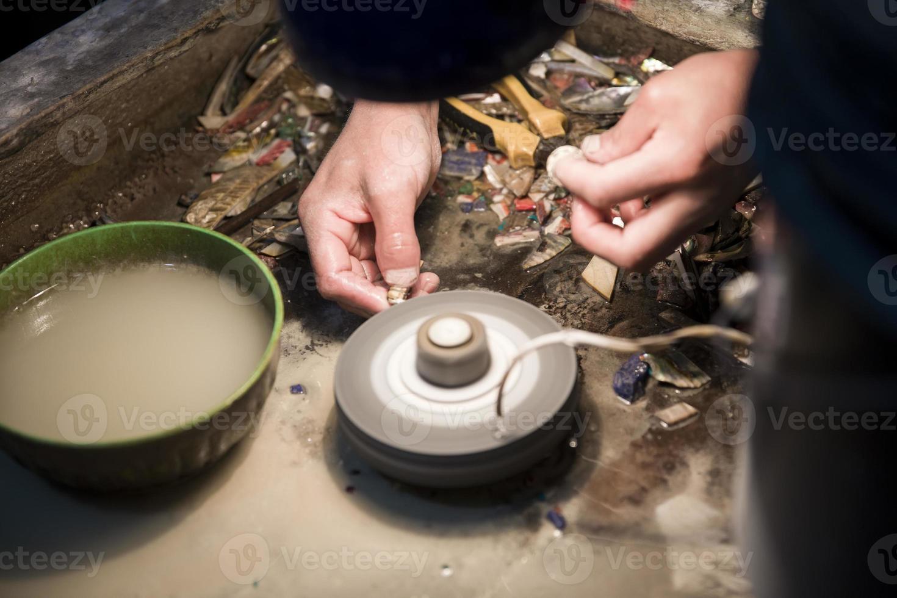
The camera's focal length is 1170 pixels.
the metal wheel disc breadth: 16 centimetres
